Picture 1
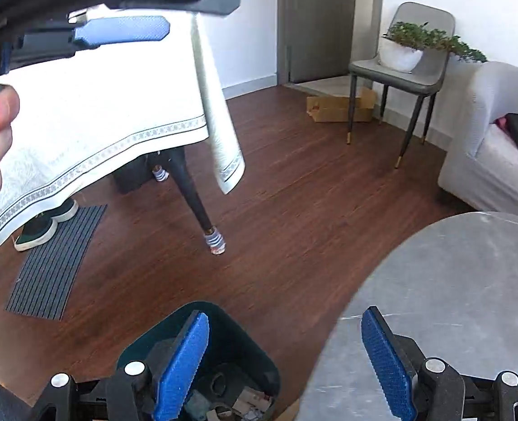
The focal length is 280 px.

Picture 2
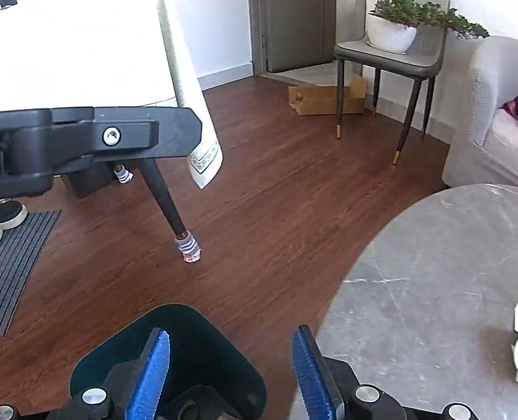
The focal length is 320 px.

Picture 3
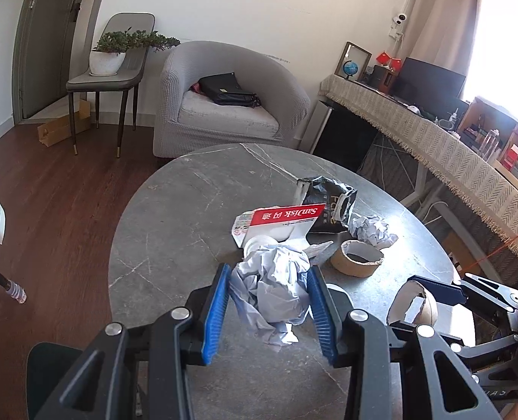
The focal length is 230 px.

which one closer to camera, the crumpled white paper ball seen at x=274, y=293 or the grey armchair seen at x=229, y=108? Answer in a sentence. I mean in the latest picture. Of the two, the crumpled white paper ball seen at x=274, y=293 and the grey armchair seen at x=229, y=108, the one nearest the camera is the crumpled white paper ball.
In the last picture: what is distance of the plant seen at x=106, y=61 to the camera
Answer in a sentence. The scene depth at the plant seen at x=106, y=61 is 84.1 cm.
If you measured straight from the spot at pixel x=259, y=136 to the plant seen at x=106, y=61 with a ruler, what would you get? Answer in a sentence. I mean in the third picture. Measured in 3D, the distance from the spot at pixel x=259, y=136 to the plant seen at x=106, y=61 is 94.6 cm.
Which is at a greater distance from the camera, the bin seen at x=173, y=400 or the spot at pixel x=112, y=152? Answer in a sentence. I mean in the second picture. Comparing the bin seen at x=173, y=400 with the spot at pixel x=112, y=152, the object at greater depth is the bin seen at x=173, y=400.
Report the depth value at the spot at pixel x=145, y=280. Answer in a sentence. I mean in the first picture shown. Seen from the camera, the spot at pixel x=145, y=280 lies at a depth of 81.5 cm.
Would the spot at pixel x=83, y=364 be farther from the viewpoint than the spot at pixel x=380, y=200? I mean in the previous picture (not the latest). no
